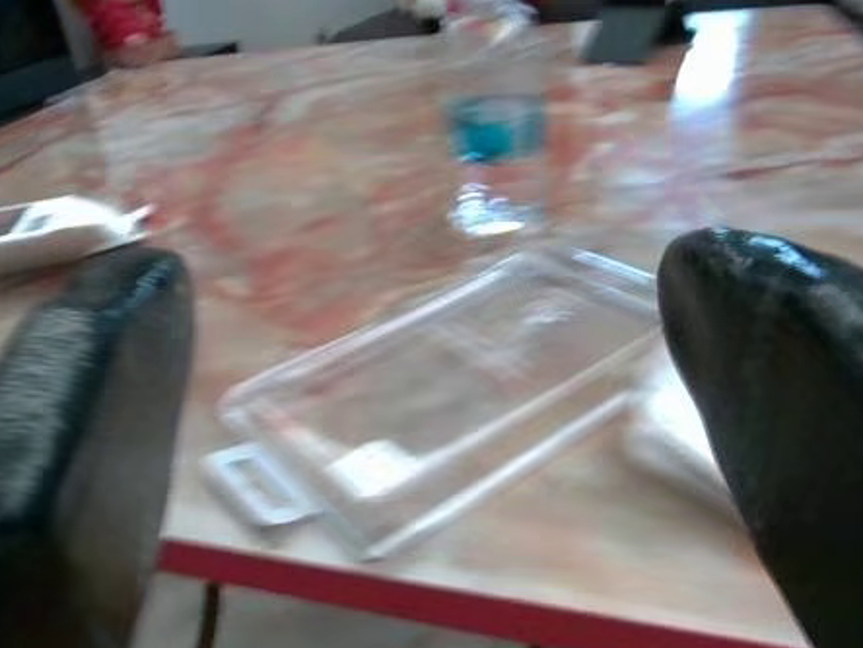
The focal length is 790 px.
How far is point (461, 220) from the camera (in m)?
0.43
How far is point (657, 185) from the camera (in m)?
0.46
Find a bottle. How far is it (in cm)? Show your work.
Pixel: (498, 129)
Edges: (447, 97), (542, 94)
Span in the image = √((542 - 447)² + (97 - 94)²) = 95 px
Actual span ≈ 4.8 cm
Depth = focal length · actual span / span in the image = 790 · 4.8 / 95 = 39.9 cm
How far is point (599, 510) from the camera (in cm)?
23.9
